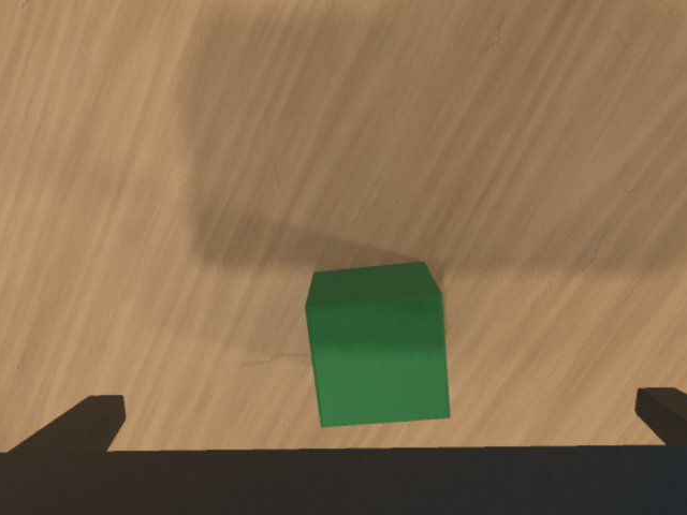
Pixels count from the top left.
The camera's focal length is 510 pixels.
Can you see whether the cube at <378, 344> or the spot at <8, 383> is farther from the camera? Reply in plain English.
The spot at <8, 383> sits farther back.
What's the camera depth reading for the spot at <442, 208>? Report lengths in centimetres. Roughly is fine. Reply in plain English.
Roughly 16 centimeters from the viewpoint.
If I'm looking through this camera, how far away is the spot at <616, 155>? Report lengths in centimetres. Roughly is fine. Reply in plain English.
That's 15 centimeters.
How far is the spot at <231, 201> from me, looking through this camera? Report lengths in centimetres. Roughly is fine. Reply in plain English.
Around 16 centimeters.
